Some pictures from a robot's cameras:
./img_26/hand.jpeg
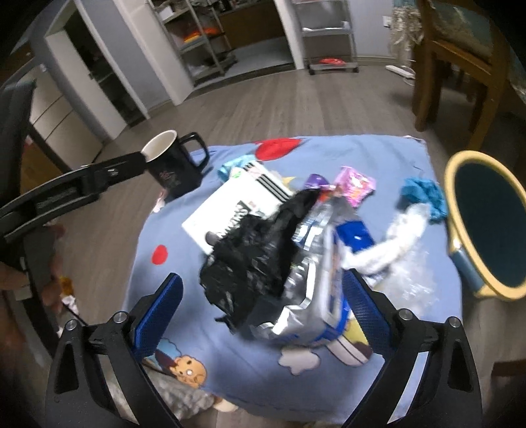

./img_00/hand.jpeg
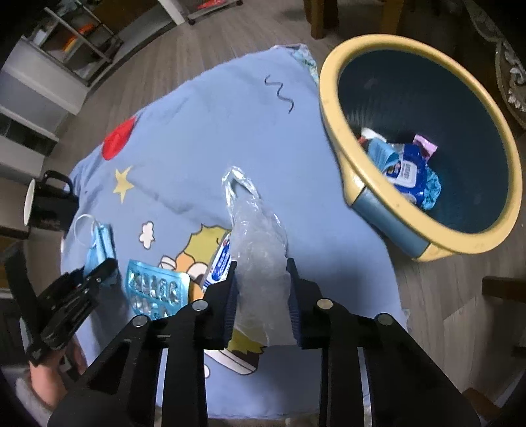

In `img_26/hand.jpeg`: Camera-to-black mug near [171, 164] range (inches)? 12.0 inches
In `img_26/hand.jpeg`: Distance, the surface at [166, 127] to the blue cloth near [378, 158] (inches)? 59.1 inches
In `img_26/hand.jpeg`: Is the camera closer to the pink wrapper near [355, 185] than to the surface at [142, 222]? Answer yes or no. Yes
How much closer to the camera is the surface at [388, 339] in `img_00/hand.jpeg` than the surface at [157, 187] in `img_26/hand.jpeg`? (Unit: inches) 32.0 inches
